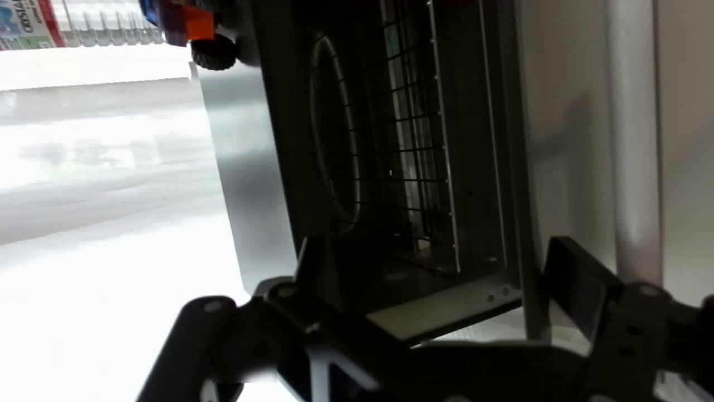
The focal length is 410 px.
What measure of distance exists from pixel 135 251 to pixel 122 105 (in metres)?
0.260

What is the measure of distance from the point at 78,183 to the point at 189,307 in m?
0.719

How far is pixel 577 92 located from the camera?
11.36 inches

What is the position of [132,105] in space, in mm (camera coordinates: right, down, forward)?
(-407, -176, 734)

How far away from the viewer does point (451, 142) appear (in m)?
0.301

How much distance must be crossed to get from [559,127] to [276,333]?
272 mm

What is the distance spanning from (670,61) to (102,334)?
2.607 feet

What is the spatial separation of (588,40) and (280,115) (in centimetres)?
21.1

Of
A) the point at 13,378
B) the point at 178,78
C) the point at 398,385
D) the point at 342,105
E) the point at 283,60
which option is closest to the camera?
the point at 398,385

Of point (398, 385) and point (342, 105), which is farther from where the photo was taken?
point (342, 105)

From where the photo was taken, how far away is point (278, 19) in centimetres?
23.5

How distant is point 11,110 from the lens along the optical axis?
2.161 ft

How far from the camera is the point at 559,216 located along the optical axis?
12.31 inches

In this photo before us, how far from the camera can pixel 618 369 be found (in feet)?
0.258

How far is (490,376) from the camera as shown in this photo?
86 mm

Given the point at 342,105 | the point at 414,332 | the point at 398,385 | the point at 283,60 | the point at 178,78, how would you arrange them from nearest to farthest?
1. the point at 398,385
2. the point at 283,60
3. the point at 414,332
4. the point at 342,105
5. the point at 178,78

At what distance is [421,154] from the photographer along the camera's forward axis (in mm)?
383

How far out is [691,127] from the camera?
0.774ft

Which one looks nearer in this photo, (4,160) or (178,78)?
(4,160)

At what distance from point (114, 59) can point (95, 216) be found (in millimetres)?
274

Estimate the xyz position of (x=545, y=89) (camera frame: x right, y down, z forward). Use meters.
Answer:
(0.140, -0.086, 0.308)

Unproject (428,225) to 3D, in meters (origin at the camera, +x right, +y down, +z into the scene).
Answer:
(0.066, 0.021, 0.398)
